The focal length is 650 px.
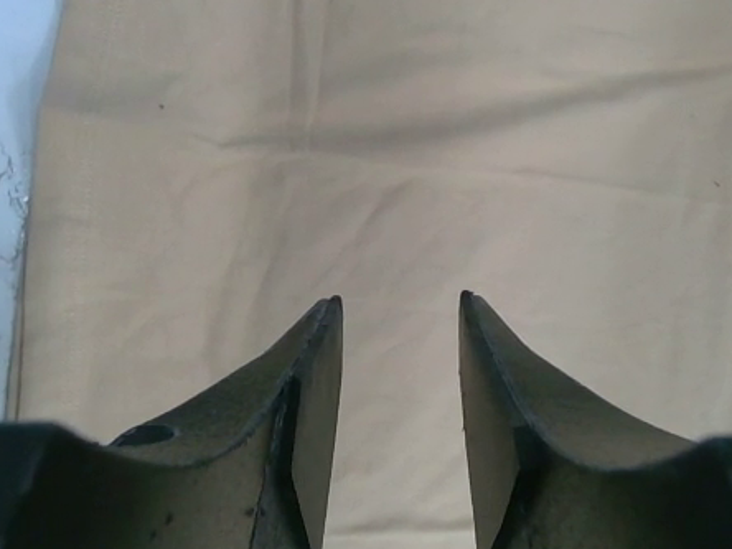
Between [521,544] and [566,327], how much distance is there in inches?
12.53

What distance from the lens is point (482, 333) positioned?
11.8 cm

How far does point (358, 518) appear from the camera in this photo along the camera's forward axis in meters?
0.357

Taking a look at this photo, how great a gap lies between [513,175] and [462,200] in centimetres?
3.3

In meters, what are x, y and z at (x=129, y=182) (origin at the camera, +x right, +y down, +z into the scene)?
(-0.107, -0.042, 0.298)

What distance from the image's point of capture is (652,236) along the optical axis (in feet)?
1.230

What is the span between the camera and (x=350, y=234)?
329mm

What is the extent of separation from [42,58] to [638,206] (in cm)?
31.8

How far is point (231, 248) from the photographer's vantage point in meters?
0.315

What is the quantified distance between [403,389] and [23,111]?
224 millimetres

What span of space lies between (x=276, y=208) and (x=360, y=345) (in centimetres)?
8.3

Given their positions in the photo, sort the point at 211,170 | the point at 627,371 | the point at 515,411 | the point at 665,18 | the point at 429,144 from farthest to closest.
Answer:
the point at 627,371 → the point at 665,18 → the point at 429,144 → the point at 211,170 → the point at 515,411

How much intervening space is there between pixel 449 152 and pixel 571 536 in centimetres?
29.5

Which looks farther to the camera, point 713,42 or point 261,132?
point 713,42

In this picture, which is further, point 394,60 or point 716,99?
point 716,99

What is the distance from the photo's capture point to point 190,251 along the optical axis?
0.310m

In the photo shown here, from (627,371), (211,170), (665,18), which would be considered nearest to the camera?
(211,170)

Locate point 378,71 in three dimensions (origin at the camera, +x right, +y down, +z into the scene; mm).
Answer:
(6, -101, 318)

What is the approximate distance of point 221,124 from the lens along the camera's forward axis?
303 millimetres

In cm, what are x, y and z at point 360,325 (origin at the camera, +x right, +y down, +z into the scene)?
(-0.3, 2.6, 33.9)

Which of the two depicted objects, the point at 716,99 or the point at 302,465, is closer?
the point at 302,465

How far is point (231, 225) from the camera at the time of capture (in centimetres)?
31.3

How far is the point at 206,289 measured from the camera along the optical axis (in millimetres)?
316
